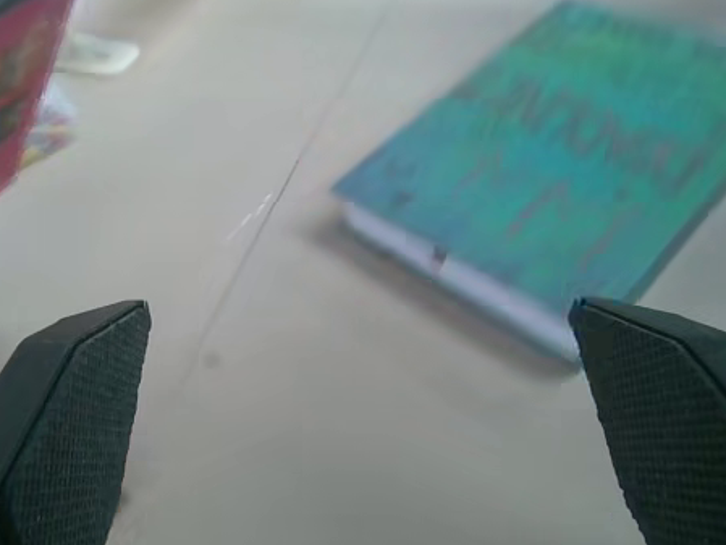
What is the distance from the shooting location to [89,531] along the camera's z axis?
0.072 metres

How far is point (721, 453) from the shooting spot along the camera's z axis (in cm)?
7.1

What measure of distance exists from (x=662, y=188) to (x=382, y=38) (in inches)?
10.12

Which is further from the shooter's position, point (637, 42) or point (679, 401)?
point (637, 42)

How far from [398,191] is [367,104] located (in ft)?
0.416

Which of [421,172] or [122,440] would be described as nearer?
[122,440]

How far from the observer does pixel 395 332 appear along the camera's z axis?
32.1cm

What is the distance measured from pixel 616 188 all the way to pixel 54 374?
1.038ft

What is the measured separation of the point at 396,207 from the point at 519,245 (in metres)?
0.066

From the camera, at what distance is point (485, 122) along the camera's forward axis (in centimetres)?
38.0

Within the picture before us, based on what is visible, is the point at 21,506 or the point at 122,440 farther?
the point at 122,440

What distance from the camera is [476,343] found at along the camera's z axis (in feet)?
1.027

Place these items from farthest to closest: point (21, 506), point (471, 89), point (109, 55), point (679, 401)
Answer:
point (109, 55) → point (471, 89) → point (679, 401) → point (21, 506)

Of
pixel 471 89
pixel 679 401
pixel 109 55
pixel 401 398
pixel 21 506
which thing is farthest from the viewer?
pixel 109 55

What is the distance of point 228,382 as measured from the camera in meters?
0.308

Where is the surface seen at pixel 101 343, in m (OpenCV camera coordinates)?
(-0.034, 0.009, 0.079)

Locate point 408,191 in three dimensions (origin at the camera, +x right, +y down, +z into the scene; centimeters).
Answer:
(2.3, -4.3, 34.5)

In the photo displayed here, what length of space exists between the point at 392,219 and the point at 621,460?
0.817 feet

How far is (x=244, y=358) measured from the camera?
0.317m

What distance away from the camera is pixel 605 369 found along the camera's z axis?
97 mm

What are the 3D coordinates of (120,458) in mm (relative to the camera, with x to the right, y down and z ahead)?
(-33, 26, 84)

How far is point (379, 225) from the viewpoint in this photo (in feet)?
1.124

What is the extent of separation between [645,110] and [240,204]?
0.796 feet
